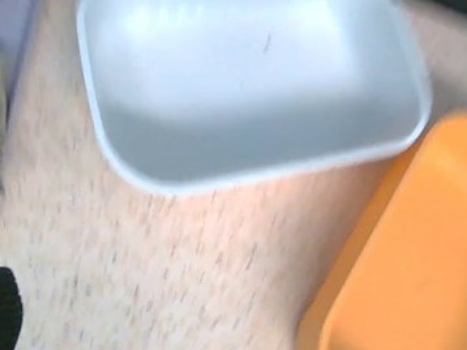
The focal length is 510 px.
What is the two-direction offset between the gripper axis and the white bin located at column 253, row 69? right 0.2in, then down 3.4in
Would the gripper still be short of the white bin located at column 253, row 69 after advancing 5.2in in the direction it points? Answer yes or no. yes
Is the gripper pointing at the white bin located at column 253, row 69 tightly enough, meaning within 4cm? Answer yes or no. no
